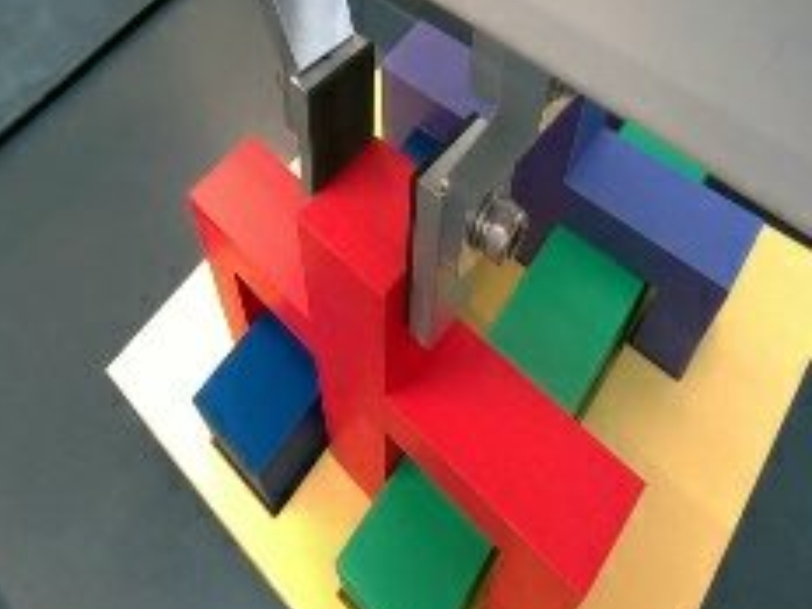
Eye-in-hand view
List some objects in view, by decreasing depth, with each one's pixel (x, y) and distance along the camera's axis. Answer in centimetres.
1. blue block: [418, 145], 24.0 cm
2. purple block: [428, 71], 23.9 cm
3. green block: [635, 134], 23.3 cm
4. green block: [565, 320], 20.1 cm
5. blue block: [260, 407], 19.7 cm
6. purple block: [691, 243], 19.0 cm

